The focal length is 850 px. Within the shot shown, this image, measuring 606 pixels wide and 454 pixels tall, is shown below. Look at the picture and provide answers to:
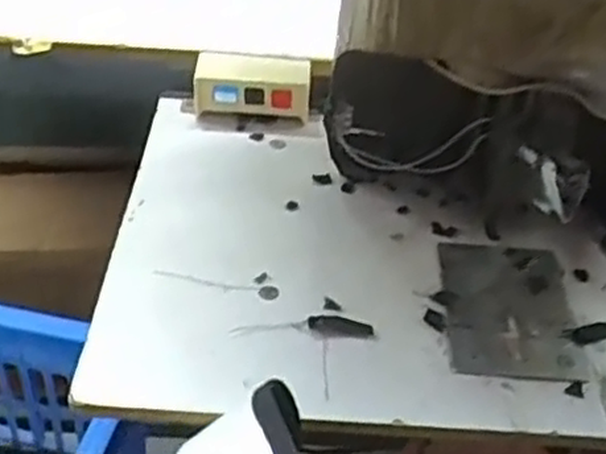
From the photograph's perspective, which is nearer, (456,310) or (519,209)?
(456,310)

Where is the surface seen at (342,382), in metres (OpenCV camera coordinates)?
(0.026, 0.104, 0.572)

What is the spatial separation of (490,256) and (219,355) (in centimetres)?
22.6

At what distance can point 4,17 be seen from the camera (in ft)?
4.157

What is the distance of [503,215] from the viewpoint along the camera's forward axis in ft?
2.321

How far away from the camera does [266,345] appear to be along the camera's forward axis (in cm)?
59.3

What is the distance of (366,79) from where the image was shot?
84.1 centimetres

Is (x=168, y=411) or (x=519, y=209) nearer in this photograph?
(x=168, y=411)

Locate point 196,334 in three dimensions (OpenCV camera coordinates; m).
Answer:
(-0.075, 0.076, 0.600)

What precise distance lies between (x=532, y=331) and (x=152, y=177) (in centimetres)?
33.4

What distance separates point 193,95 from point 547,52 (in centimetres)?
38.7

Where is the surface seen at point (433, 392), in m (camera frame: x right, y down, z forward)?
(0.086, 0.109, 0.565)

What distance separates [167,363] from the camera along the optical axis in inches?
22.79

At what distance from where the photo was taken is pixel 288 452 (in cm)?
42.2

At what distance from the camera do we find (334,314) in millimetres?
616

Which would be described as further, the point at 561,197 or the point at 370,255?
the point at 370,255

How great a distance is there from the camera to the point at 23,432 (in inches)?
38.20

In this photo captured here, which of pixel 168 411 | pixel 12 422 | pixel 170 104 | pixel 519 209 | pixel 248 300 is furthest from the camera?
pixel 12 422

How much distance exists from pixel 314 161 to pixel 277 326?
20.5 centimetres

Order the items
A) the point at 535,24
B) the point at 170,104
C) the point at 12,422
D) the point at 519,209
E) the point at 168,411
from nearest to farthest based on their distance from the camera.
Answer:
1. the point at 535,24
2. the point at 168,411
3. the point at 519,209
4. the point at 170,104
5. the point at 12,422

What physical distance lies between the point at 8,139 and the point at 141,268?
0.952 meters

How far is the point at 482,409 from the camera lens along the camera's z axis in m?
0.545

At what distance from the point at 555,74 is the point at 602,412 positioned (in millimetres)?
224
